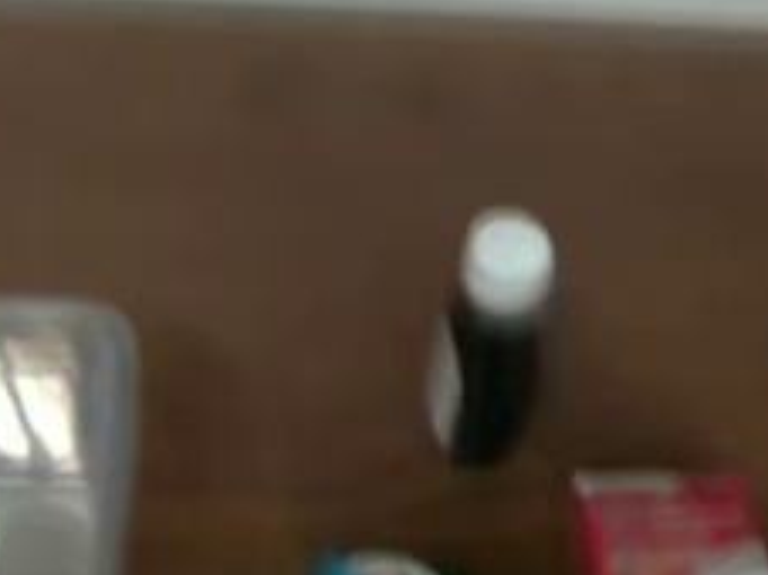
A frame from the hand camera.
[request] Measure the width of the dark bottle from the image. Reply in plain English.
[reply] The estimated width of the dark bottle is 3.7 cm.
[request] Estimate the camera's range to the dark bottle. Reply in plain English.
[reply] The dark bottle is at a depth of 41.0 cm.
